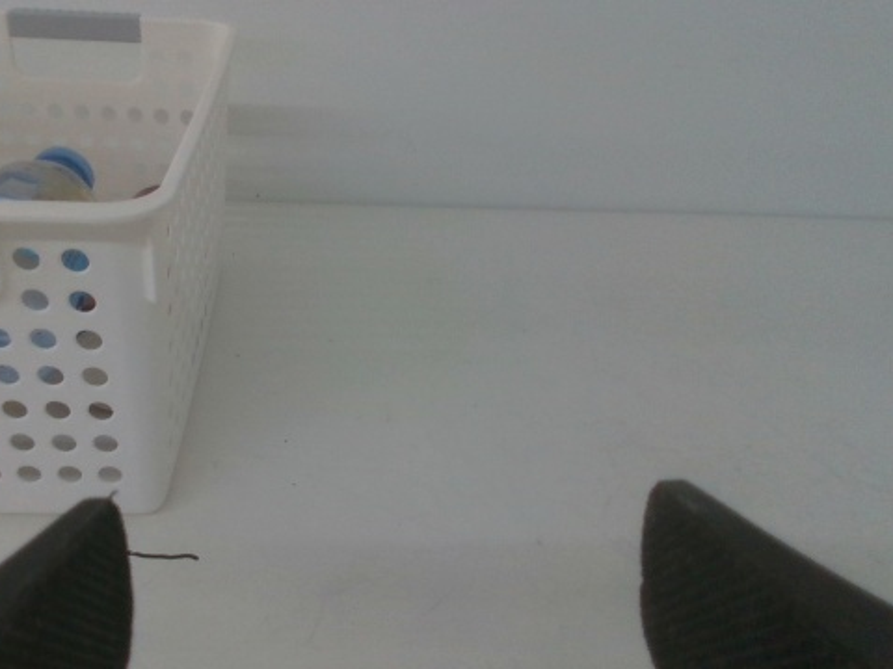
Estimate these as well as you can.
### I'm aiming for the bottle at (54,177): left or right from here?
Left.

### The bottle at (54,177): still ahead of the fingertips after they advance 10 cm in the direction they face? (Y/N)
Y.

